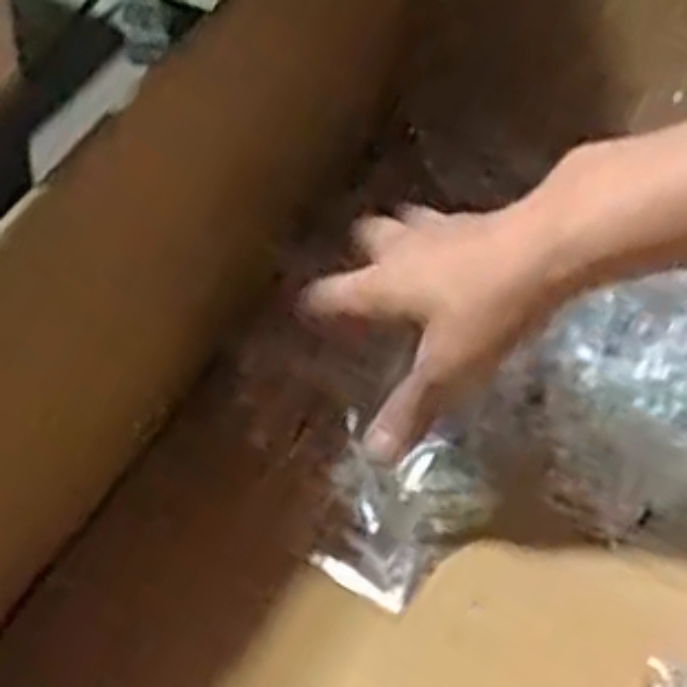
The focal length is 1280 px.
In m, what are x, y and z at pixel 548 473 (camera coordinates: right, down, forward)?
(0.100, 0.065, 0.642)

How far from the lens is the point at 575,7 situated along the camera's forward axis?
0.69 metres

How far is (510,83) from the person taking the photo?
73.4 cm

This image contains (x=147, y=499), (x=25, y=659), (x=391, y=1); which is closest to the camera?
(x=25, y=659)

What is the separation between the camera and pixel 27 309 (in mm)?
622

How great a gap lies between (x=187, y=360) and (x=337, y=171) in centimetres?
13.2

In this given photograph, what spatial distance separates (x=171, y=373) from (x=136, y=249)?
0.228 feet

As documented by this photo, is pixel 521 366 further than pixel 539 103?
No

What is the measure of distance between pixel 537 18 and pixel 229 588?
33.8 centimetres

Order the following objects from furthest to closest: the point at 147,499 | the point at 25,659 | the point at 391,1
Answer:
the point at 391,1, the point at 147,499, the point at 25,659

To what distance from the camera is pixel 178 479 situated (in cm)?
61.2

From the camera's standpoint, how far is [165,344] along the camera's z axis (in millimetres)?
638

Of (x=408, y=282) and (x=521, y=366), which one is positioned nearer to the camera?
(x=408, y=282)

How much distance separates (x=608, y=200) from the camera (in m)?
0.47

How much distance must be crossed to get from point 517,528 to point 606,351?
10.4cm

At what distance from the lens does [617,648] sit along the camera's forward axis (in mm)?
600

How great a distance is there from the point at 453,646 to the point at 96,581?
6.70 inches

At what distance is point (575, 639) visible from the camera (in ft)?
1.98

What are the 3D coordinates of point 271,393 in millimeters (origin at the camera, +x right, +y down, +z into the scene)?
(-36, 25, 640)

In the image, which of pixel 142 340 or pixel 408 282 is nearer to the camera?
pixel 408 282

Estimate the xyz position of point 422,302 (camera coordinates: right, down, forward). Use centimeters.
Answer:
(3.2, -1.6, 53.8)

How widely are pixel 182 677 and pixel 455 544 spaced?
15.1 cm

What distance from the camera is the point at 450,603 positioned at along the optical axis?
0.61 metres
